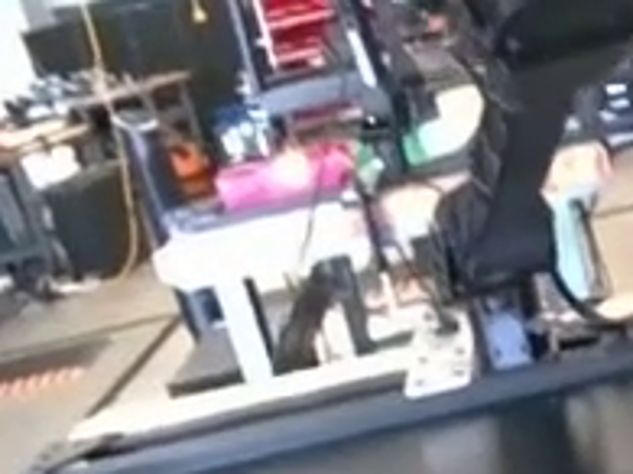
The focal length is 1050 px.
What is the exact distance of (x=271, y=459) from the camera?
30.42 inches

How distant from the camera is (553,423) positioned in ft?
2.233

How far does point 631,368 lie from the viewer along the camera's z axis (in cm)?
72.4

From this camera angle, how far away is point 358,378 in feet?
2.740

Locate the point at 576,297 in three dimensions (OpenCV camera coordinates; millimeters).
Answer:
(202, 46, 807)

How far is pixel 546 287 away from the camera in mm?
771

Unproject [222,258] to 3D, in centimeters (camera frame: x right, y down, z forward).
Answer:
(-14.6, 3.9, 185.4)

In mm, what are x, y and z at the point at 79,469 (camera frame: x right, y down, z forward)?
(-169, 173, 827)

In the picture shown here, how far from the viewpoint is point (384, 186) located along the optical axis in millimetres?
1788

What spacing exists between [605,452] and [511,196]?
17.0 centimetres

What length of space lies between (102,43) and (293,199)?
3173 millimetres

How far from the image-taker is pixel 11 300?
521.3 centimetres

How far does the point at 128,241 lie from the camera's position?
5.007 metres

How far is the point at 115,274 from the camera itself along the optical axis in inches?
201.41
